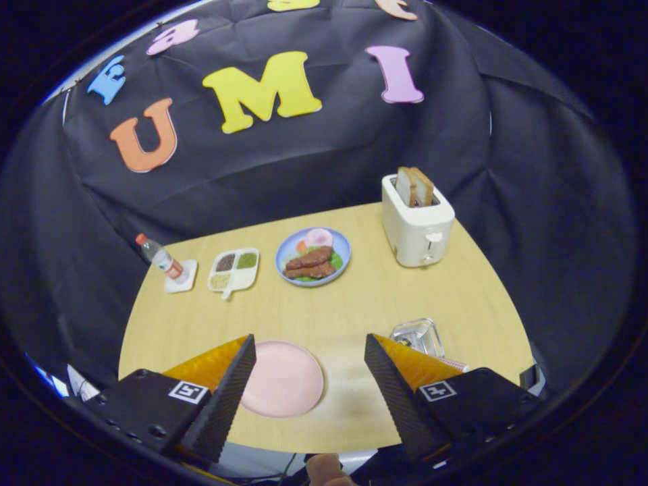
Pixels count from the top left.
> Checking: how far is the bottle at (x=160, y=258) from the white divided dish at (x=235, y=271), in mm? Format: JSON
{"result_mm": 231}
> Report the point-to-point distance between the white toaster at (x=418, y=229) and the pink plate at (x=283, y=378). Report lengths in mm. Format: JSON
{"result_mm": 432}
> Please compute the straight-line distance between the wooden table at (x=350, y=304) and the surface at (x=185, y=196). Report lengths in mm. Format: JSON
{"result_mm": 740}
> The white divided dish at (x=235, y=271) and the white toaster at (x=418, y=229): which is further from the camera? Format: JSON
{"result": "white divided dish"}
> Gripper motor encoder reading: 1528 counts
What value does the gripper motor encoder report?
The gripper motor encoder reports 1528 counts.
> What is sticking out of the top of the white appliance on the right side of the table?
Slices of bread
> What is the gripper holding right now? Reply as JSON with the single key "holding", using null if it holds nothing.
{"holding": null}
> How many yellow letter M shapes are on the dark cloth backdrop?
Just one
